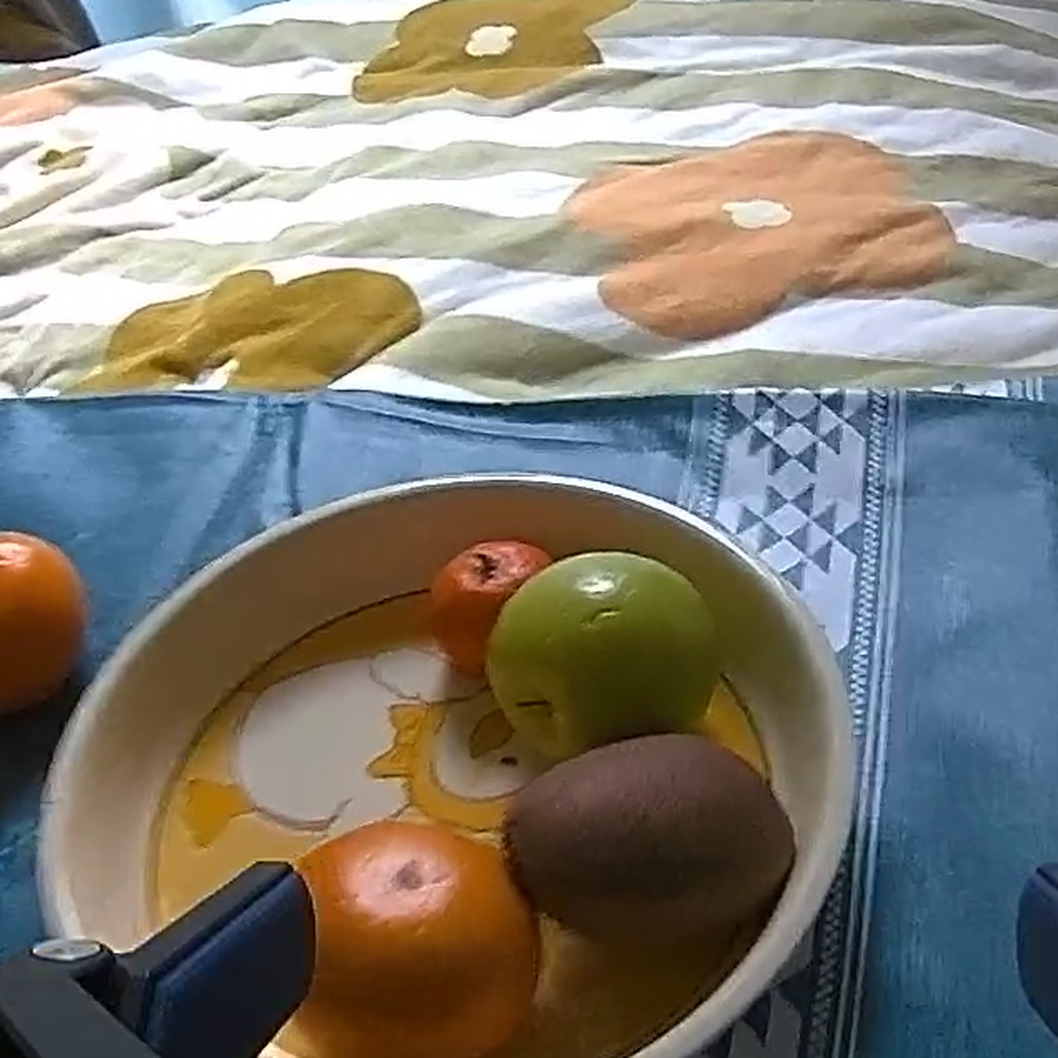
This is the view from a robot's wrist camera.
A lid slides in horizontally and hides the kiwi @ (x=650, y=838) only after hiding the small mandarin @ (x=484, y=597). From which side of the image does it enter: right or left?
Left
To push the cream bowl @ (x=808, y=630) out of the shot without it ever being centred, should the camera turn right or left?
Left
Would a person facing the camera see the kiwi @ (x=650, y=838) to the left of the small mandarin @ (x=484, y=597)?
Yes
